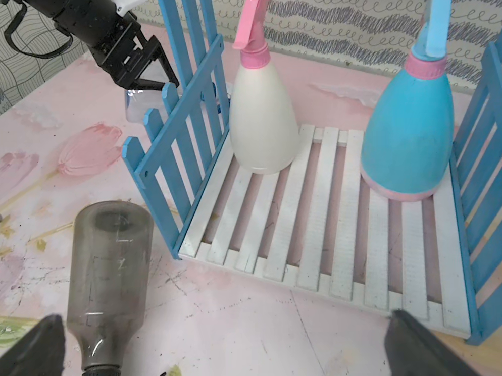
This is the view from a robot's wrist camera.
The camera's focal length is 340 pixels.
Q1. Looking at the image, is the light-blue bottle situated on the gripper's left or right?
A1. Right, I think.

